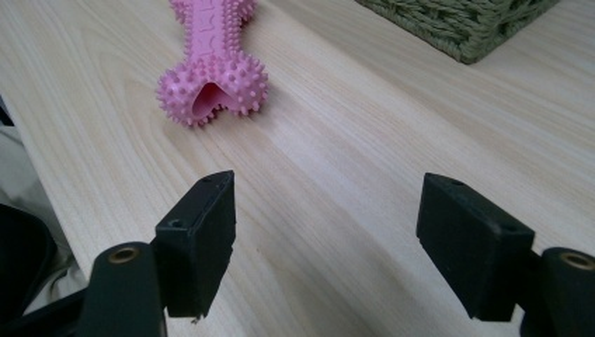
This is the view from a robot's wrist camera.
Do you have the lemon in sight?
No
Which object, the spot at pixel 361,176 or the spot at pixel 214,238, has more distance to the camera? Answer in a sentence.
The spot at pixel 361,176 is deeper.
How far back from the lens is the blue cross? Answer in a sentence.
This image doesn't seem to have a blue cross in it.
Tell me the distance between the camera and the toy. Tell me briefly.
Somewhere near 16.6 cm.
How far is the spot at pixel 545,167 from me, looking through this camera? Tell me briefly.
Roughly 14.1 cm from the viewpoint.
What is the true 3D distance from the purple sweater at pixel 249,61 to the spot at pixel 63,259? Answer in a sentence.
I can't find the purple sweater in this picture.
